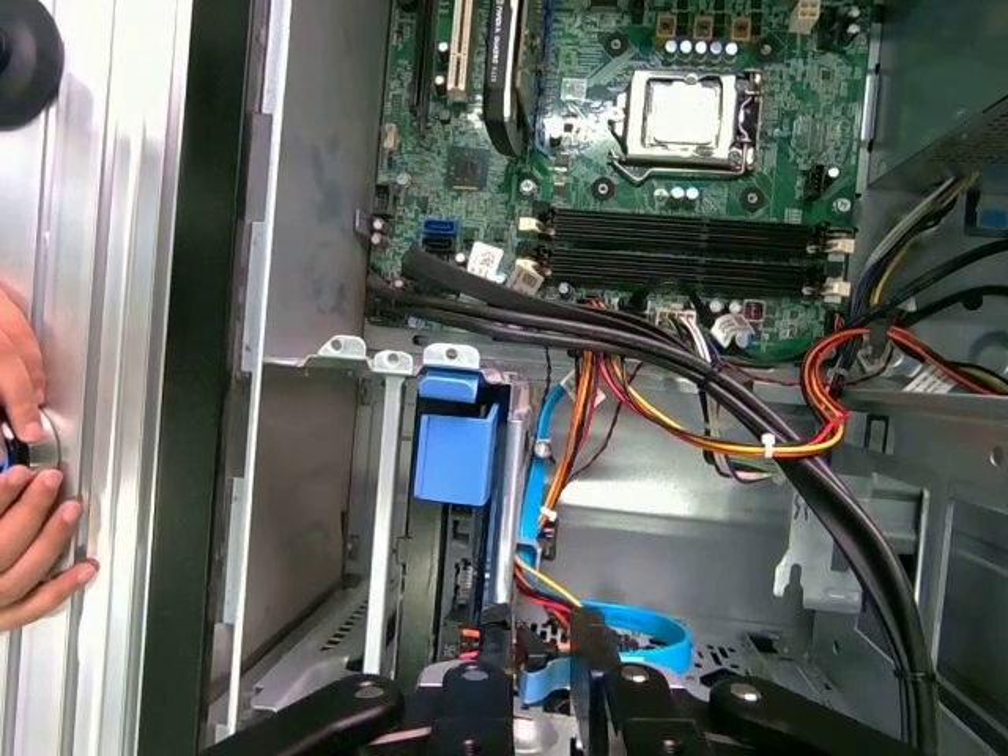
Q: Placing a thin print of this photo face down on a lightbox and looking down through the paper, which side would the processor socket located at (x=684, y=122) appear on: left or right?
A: left
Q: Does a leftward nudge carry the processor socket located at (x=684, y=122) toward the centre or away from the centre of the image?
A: toward the centre
